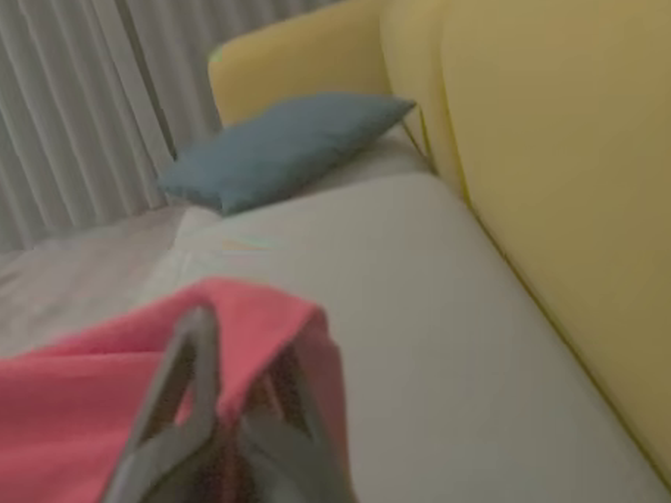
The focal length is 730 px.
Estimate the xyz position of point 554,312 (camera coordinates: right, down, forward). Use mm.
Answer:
(225, 64, 800)

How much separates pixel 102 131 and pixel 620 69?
3.355 metres

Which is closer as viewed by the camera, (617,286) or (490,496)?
(490,496)

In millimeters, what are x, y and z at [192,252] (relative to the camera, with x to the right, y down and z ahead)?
(-252, 0, 1253)

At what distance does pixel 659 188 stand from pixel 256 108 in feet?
7.614

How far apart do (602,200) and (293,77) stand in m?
2.149

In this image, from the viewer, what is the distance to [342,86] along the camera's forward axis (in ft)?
8.508

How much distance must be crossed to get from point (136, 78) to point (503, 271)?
2.955m

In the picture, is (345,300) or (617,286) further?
(345,300)

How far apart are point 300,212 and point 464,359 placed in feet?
2.169

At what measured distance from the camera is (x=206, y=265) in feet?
3.752

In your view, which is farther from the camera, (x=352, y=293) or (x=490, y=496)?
(x=352, y=293)

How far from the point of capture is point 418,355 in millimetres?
682

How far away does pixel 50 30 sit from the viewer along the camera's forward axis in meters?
3.387

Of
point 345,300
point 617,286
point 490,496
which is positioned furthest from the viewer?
point 345,300

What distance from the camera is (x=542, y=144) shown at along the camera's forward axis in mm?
728

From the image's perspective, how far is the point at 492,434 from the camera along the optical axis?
55.6 cm

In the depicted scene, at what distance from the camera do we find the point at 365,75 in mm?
2563

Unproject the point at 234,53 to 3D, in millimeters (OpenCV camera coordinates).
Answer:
(-373, -728, 2656)

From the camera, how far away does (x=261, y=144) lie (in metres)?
1.564

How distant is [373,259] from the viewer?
0.954 meters

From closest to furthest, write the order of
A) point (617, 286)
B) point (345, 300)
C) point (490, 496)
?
point (490, 496)
point (617, 286)
point (345, 300)

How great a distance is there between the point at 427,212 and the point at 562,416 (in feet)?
1.908
